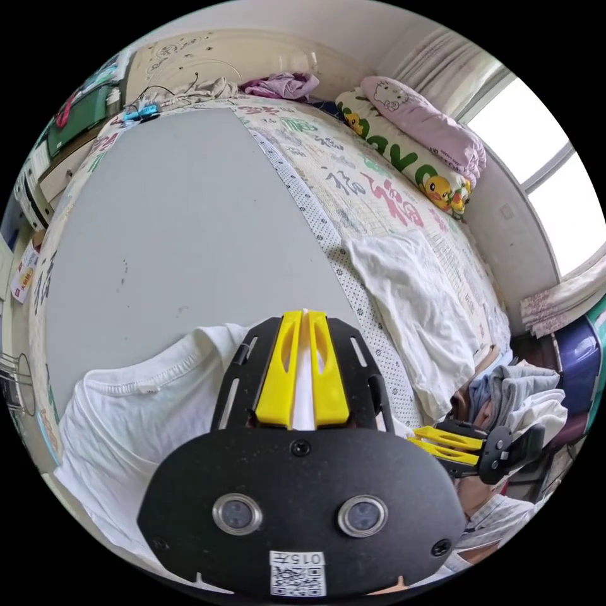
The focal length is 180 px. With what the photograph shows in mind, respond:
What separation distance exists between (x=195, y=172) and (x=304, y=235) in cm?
24.0

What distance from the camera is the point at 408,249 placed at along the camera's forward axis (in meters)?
0.29

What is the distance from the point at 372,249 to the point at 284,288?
0.16 m

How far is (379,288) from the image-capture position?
0.25m

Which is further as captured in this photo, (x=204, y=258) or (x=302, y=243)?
(x=302, y=243)

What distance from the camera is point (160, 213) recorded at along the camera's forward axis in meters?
0.18

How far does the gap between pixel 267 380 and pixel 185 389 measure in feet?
0.39

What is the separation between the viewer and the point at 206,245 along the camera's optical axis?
190mm

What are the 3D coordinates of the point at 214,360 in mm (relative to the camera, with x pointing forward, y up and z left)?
(144, -47, 83)

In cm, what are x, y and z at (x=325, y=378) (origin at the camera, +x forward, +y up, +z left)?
(7.4, -3.1, -0.9)

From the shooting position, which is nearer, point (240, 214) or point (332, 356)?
point (332, 356)

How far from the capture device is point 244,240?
21.0 cm

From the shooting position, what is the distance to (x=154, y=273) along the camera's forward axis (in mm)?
156

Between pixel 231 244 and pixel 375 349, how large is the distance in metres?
0.23

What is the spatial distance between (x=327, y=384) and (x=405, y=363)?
22.6 centimetres

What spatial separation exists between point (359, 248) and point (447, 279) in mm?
284

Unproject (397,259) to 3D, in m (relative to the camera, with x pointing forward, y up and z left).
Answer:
(0.270, 0.083, -0.155)

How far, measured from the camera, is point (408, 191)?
21.29 inches

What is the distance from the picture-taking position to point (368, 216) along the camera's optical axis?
33.5 cm

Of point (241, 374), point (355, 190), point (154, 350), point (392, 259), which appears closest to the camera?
point (241, 374)

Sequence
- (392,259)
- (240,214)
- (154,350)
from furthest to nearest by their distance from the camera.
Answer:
(392,259) → (240,214) → (154,350)

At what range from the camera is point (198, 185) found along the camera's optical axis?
0.704ft

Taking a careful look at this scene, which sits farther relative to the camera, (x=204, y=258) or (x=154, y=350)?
(x=204, y=258)
